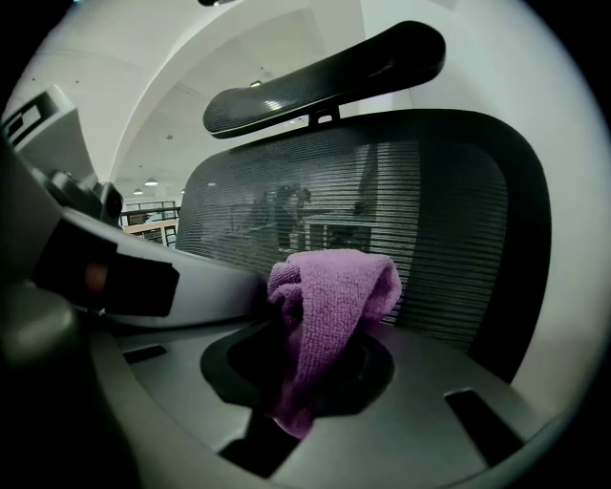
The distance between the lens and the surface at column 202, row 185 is 25 cm.
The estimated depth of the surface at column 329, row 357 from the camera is 6 cm.
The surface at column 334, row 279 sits 7 cm from the camera.
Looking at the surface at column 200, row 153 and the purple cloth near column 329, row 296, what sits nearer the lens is the purple cloth near column 329, row 296.
